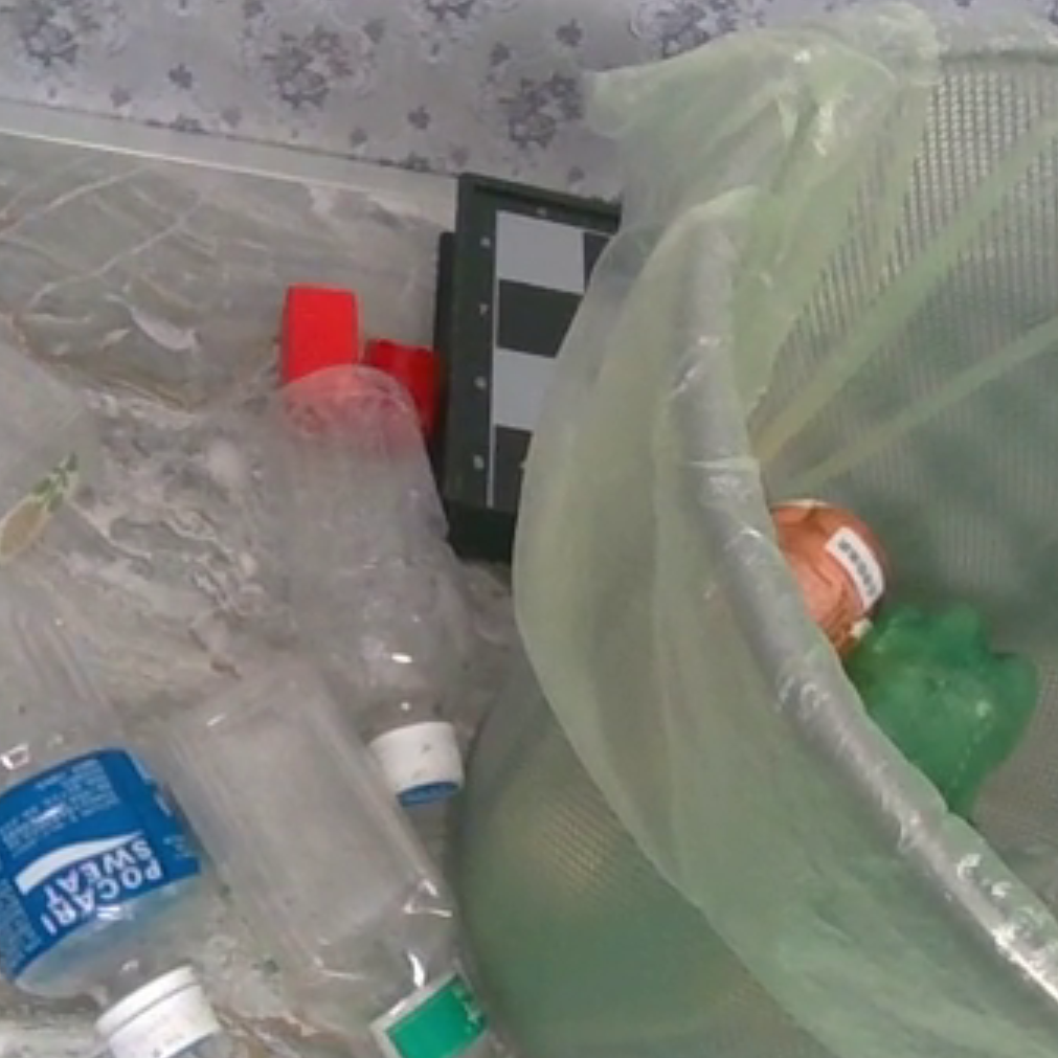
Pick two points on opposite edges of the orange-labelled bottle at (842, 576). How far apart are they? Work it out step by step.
True size ≈ 4.7 cm
Opposite edges: (807, 501), (865, 623)
Apparent size = sqrt((865 - 807)^2 + (623 - 501)^2) = 135 px
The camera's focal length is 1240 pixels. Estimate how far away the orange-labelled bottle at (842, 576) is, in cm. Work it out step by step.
Depth = focal length * true size / apparent size = 1240 * 4.7 / 135 = 43.2 cm
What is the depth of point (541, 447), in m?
0.28
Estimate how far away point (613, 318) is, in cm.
24.3
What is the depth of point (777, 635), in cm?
18.5
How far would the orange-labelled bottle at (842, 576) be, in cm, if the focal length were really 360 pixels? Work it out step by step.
Depth = focal length * true size / apparent size = 360 * 4.7 / 135 = 12.5 cm
